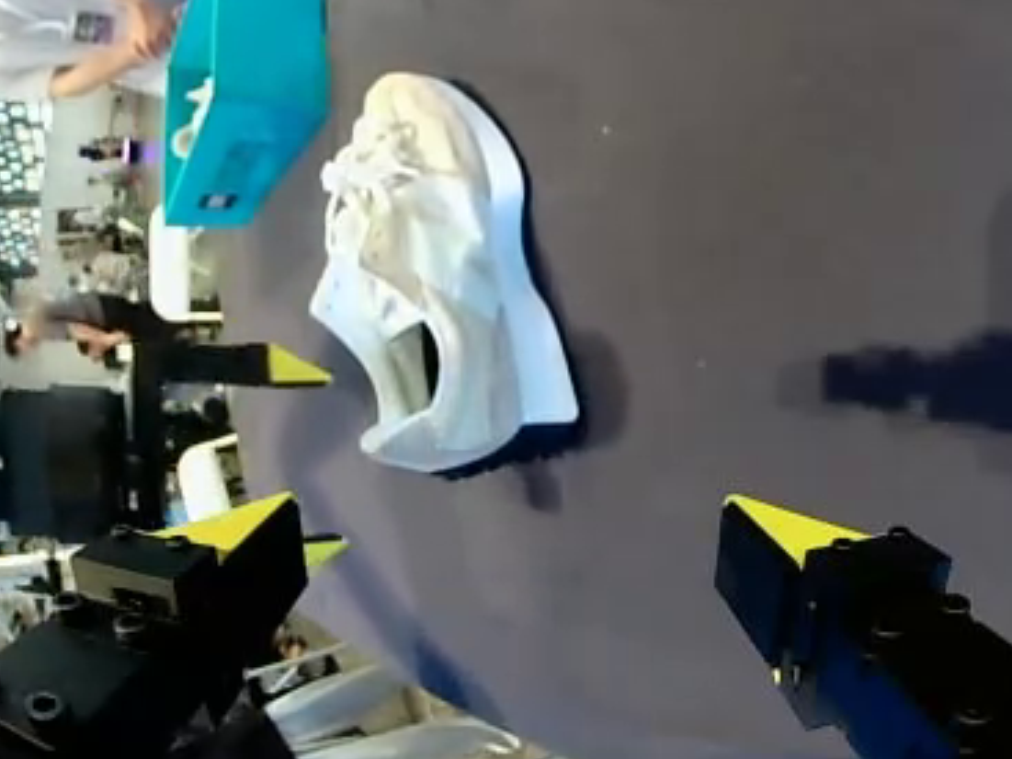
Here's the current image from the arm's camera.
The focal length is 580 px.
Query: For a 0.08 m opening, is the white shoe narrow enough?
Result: no
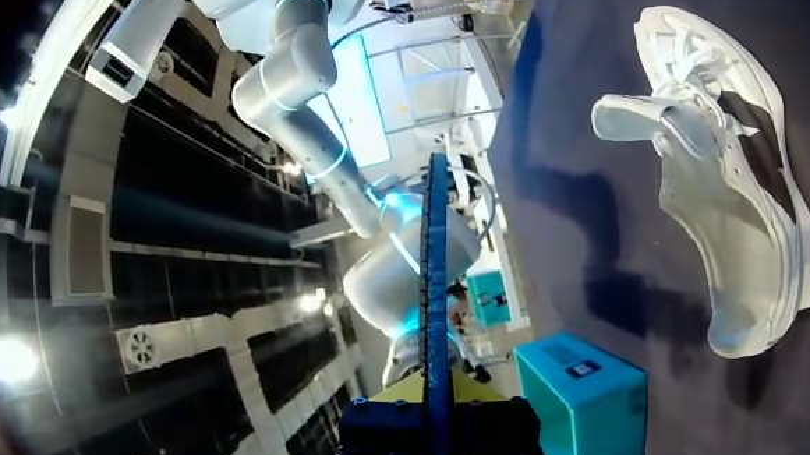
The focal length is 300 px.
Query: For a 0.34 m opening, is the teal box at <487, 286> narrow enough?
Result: yes
